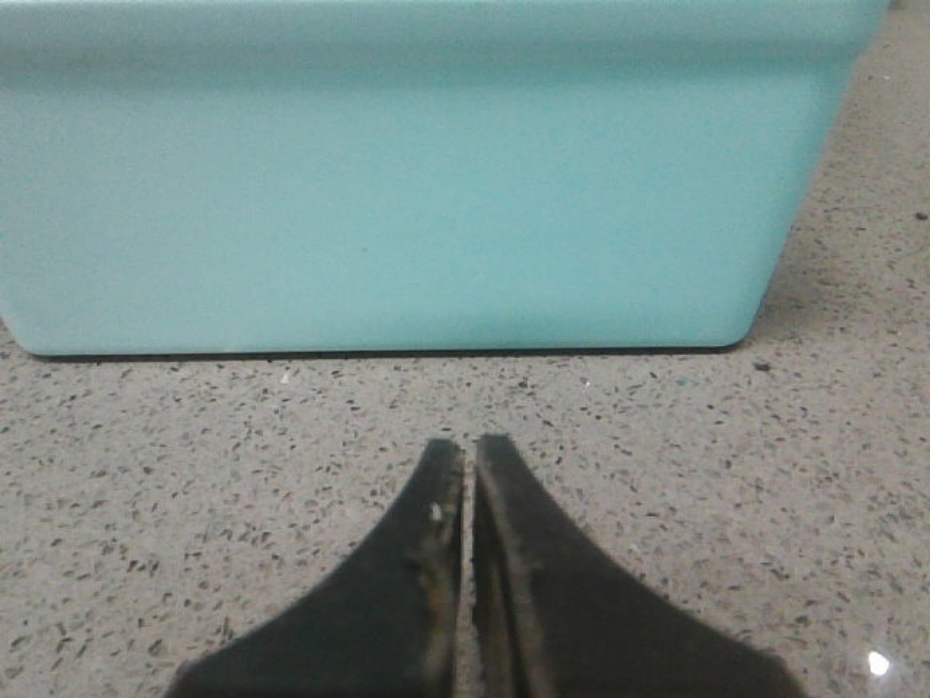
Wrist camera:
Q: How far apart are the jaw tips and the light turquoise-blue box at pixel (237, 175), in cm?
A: 10.7
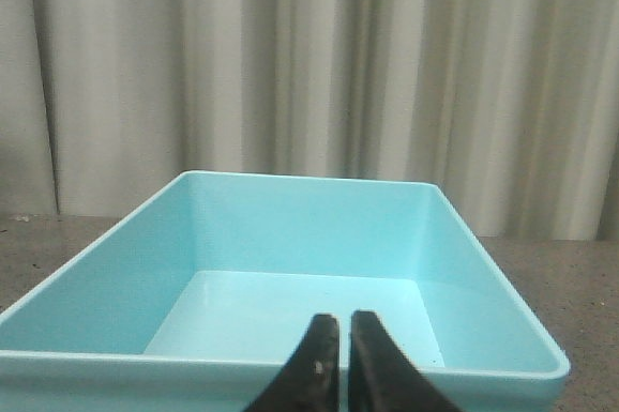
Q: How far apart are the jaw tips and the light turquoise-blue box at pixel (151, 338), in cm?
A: 31.8
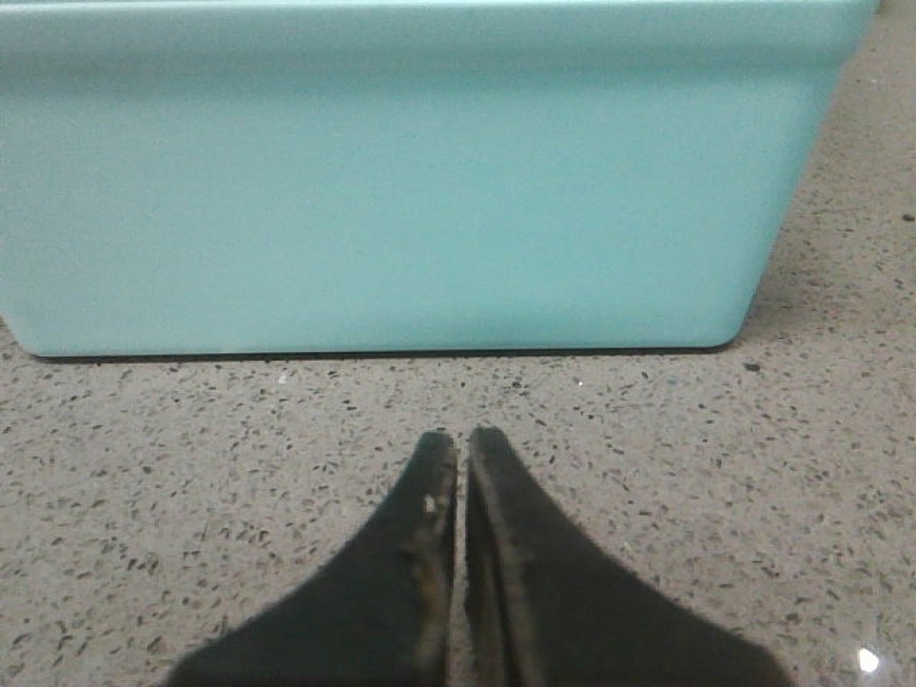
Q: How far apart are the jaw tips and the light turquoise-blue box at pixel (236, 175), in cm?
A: 10.6
